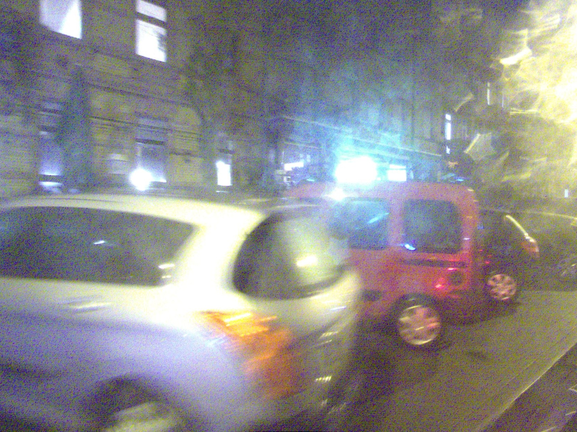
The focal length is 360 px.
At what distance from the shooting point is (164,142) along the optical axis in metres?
11.5

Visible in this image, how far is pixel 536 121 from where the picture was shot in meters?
32.7

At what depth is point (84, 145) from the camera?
8.12 m

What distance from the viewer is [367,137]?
1718 cm

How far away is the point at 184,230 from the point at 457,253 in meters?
2.92

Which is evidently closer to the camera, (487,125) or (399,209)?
(399,209)

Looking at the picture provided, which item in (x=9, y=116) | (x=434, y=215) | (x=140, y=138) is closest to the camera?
(x=434, y=215)

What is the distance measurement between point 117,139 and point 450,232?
9.83 m

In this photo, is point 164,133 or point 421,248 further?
point 164,133

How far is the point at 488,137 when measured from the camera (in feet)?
70.5

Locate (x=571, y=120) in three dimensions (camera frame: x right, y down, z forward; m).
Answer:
(32.84, -10.64, 40.90)

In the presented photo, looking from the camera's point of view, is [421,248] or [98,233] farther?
[421,248]

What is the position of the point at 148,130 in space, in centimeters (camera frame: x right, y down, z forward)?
(-431, -255, 1106)

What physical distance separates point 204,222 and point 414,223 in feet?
8.66

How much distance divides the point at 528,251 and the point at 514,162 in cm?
1808

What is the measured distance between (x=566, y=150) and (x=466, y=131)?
22726mm

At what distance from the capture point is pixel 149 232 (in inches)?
77.6

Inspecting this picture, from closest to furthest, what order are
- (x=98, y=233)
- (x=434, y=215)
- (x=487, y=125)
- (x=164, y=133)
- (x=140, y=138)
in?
(x=98, y=233) → (x=434, y=215) → (x=164, y=133) → (x=140, y=138) → (x=487, y=125)

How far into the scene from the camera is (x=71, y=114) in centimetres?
808

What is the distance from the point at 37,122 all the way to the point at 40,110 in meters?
0.33

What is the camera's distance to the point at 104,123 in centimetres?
1024

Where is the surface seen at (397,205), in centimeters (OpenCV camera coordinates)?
(119, -11, 388)

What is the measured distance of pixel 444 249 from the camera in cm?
369
